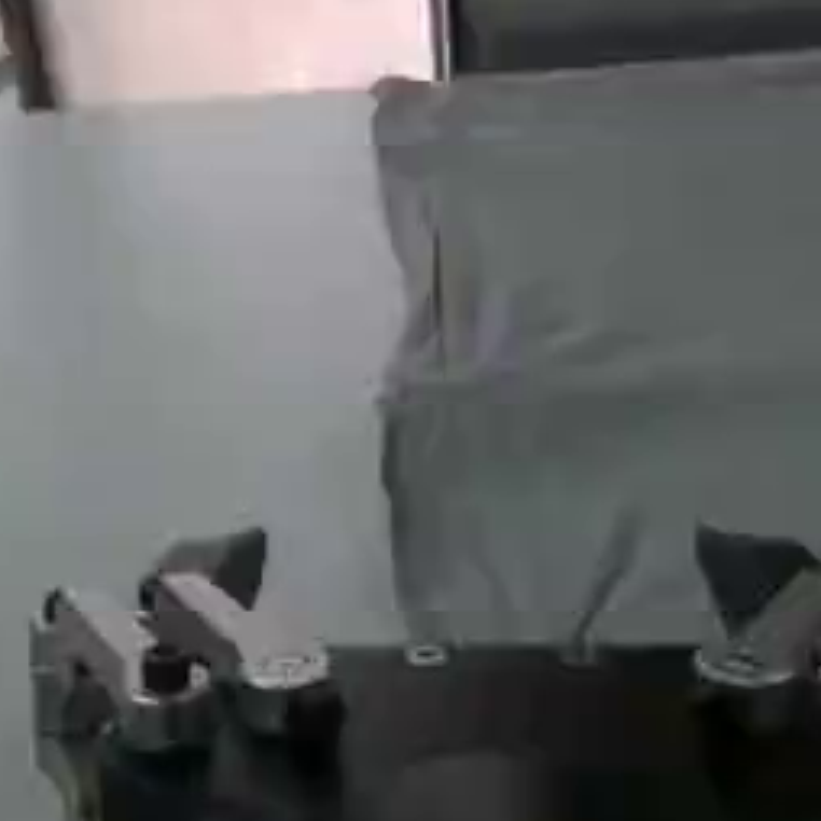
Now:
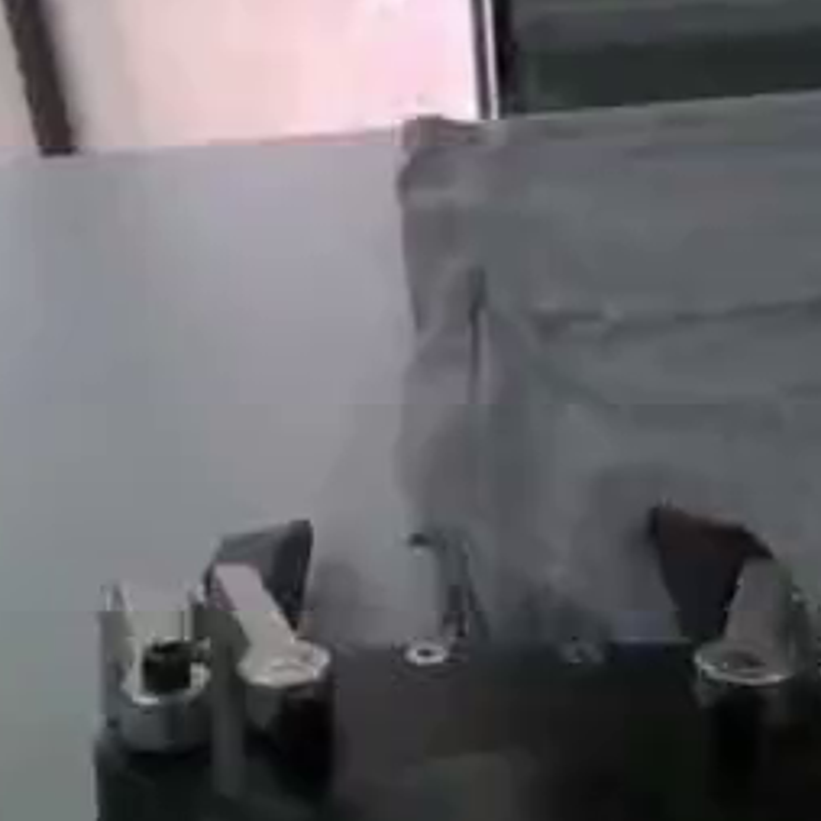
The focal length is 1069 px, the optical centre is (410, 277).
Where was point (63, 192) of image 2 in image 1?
[109, 134]
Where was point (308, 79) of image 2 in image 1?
[277, 56]
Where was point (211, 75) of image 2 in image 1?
[187, 52]
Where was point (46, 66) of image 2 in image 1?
[31, 41]
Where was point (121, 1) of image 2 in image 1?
out of view
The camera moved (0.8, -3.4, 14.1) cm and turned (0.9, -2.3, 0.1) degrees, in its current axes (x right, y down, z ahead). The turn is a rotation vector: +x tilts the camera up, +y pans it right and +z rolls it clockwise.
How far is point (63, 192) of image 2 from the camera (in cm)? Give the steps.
Match in image 1: (109, 134)
Lens distortion: small
With the camera's turn undone = (109, 134) rotated by (-0.9, 2.3, -0.1) degrees = (155, 153)
Parallax in x = 155 − 63 = 92 px
Pixels from centre = 155 − 410 = -255 px
Depth = (focal length × move right − pixels from centre × move ahead) / parallax = (1069 × 0.8 − (-255) × 14.1) / 92 = (855.2 − (-3595.5)) / 92 = 4450.7 / 92 = 48.4 cm
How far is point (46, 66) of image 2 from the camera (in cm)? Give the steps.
Match in image 1: (31, 41)
Lens distortion: small
With the camera's turn undone = (31, 41) rotated by (-0.9, 2.3, -0.1) degrees = (79, 62)
Parallax in x = 79 − 46 = 33 px
Pixels from centre = 79 − 410 = -331 px
Depth = (focal length × move right − pixels from centre × move ahead) / parallax = (1069 × 0.8 − (-331) × 14.1) / 33 = (855.2 − (-4667.1)) / 33 = 5522.3 / 33 = 167.3 cm
